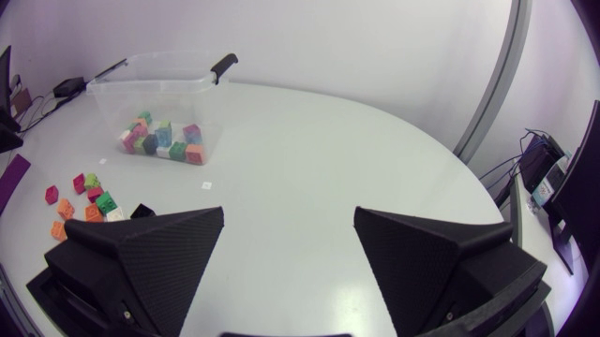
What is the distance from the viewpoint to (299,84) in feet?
2.305

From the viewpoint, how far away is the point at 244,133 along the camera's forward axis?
1.563 feet

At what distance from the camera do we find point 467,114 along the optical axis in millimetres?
681

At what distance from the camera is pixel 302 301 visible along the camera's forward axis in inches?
8.93

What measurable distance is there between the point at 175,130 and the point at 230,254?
219 millimetres

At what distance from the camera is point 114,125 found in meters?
0.319

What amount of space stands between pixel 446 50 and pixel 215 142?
31.45 inches

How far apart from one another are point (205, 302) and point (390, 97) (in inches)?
31.03

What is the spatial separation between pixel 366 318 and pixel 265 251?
17.1 cm

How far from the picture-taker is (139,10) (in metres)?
0.500

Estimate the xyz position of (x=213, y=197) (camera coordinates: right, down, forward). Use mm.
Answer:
(-129, 67, 332)

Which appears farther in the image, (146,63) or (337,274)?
(146,63)

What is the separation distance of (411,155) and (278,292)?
18.21 inches

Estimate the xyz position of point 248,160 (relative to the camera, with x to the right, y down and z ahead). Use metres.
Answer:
(-0.083, 0.005, 0.411)

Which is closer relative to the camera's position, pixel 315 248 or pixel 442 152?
pixel 315 248

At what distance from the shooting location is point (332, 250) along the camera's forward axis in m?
0.290

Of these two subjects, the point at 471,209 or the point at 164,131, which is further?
the point at 471,209

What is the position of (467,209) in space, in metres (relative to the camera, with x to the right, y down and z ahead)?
(0.424, 0.125, 0.374)

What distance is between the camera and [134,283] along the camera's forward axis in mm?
38

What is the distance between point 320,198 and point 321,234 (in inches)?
2.78

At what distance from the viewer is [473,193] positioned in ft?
1.378

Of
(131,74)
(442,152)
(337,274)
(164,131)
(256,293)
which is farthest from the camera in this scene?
(442,152)

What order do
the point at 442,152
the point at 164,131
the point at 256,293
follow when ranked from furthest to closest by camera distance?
1. the point at 442,152
2. the point at 164,131
3. the point at 256,293
